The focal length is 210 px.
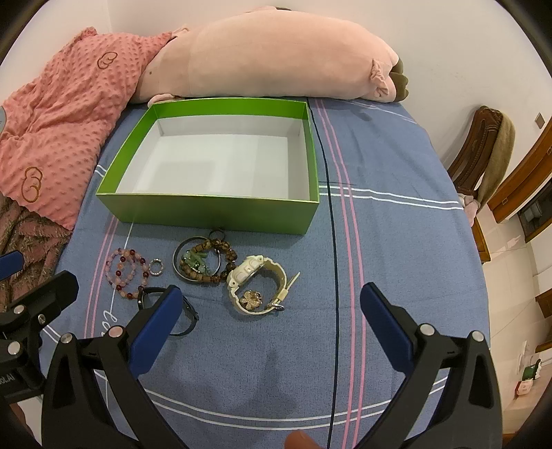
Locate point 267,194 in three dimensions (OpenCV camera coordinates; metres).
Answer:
(-0.008, -0.043, 0.299)

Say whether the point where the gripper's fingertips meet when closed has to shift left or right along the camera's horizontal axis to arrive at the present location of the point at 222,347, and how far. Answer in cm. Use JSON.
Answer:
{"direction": "left", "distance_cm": 5.8}

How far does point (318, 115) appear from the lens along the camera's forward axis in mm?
413

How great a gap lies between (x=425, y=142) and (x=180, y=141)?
57.3cm

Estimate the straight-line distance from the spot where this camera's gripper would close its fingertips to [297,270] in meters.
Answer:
0.128

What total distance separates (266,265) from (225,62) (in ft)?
1.325

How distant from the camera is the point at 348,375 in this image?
19.1 centimetres

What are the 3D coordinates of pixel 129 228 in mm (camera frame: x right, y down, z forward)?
(-210, 4, 262)

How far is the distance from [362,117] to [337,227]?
32.6 cm

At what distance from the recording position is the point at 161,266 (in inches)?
9.48

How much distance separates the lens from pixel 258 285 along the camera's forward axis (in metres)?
0.241

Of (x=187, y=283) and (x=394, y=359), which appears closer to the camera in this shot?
(x=394, y=359)

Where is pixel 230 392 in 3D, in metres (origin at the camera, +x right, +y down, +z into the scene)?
(-0.047, 0.184, 0.178)

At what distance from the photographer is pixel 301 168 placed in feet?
1.020

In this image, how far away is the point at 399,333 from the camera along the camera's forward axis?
0.221 ft

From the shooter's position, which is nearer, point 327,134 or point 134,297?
point 134,297

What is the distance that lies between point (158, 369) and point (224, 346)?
9.1 cm

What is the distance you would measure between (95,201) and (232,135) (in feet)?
0.923

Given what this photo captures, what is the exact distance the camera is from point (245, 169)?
32.0cm

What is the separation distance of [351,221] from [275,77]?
1.064 ft

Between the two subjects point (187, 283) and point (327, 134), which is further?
point (327, 134)

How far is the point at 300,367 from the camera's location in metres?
0.197

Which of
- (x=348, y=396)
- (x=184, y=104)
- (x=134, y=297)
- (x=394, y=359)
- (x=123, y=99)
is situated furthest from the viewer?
(x=123, y=99)

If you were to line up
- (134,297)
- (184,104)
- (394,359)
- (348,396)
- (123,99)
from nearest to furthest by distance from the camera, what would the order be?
(394,359)
(348,396)
(134,297)
(184,104)
(123,99)

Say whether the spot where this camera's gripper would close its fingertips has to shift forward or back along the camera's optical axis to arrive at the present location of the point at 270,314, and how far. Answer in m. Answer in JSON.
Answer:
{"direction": "forward", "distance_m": 0.096}

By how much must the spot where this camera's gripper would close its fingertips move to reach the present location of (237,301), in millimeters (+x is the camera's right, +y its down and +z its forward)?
(-37, 41, 75)

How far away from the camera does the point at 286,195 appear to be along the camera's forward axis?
0.301 meters
